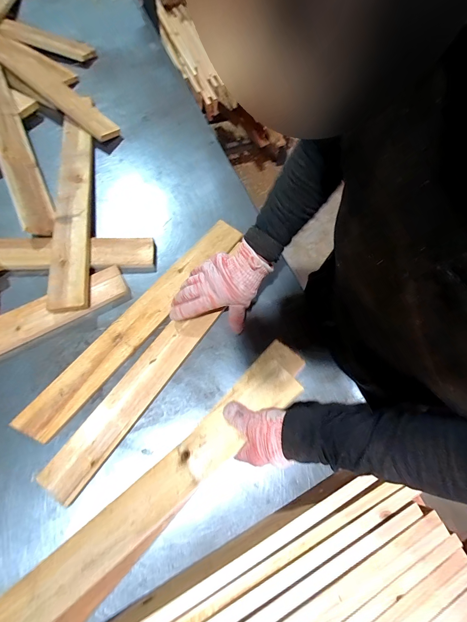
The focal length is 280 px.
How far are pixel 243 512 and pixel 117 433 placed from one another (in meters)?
0.209

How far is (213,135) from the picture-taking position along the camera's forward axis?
67.2cm

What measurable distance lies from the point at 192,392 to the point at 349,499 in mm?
254

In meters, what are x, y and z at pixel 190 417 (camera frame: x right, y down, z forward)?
(-0.066, 0.165, 0.427)

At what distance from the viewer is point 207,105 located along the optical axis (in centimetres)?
102.4

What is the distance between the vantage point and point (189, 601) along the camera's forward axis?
0.300m

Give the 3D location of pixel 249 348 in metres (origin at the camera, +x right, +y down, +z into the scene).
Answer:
(0.027, 0.065, 0.473)

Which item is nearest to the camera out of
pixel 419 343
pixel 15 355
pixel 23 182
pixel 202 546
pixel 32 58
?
pixel 419 343

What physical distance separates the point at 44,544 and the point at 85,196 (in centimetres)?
57.2

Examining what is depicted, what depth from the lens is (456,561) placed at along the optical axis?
12.87 inches

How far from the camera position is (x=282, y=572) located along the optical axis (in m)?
0.315

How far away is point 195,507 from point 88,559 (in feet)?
0.435

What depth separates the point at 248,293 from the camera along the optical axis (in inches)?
16.96

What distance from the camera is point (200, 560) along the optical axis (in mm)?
363

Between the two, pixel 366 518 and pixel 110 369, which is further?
pixel 110 369

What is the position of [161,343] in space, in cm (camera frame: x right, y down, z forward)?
(-11.9, 5.3, 45.5)

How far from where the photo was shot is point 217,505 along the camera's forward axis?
0.387 meters

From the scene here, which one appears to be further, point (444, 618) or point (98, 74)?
point (98, 74)

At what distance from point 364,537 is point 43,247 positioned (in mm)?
672

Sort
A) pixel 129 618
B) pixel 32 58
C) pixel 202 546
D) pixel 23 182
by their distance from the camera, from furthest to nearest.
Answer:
pixel 32 58 → pixel 23 182 → pixel 202 546 → pixel 129 618

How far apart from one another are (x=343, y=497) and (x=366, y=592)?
92 mm

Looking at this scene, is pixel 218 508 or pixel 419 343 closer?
pixel 419 343

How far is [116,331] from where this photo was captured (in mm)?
458
